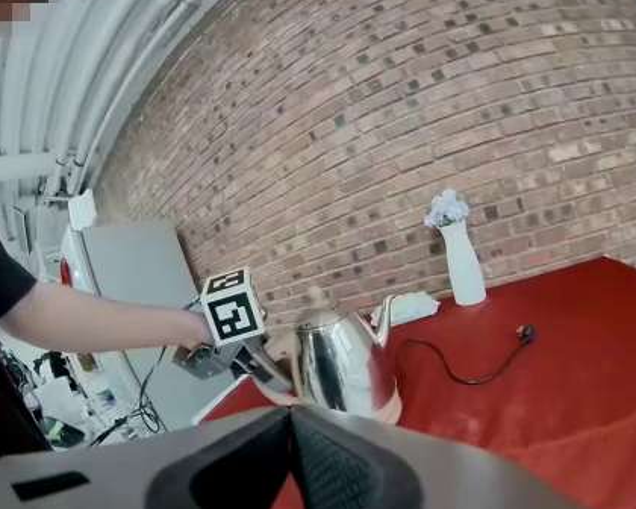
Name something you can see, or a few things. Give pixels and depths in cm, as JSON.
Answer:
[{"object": "kettle", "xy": [346, 359], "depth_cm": 28.8}]

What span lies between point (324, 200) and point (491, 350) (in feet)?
2.30

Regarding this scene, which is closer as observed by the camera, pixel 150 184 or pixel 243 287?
pixel 243 287

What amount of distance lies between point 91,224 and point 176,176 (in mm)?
545

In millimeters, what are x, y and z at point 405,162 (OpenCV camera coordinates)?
(290, -307, 743)

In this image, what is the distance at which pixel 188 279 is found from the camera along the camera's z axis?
114.2 centimetres

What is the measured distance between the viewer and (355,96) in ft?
2.50

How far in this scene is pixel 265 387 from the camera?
292 millimetres

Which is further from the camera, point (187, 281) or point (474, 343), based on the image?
point (187, 281)

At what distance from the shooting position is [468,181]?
26.52 inches

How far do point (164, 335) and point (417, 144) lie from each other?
85.0 centimetres

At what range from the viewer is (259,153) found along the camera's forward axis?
94.8 centimetres

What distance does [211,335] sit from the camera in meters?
0.28

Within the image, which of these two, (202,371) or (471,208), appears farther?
(471,208)

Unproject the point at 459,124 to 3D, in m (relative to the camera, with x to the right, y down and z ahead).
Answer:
(0.454, -0.422, 0.654)

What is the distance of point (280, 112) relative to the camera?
2.886 ft

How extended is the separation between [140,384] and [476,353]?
46.40 inches

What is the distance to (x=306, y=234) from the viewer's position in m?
0.92
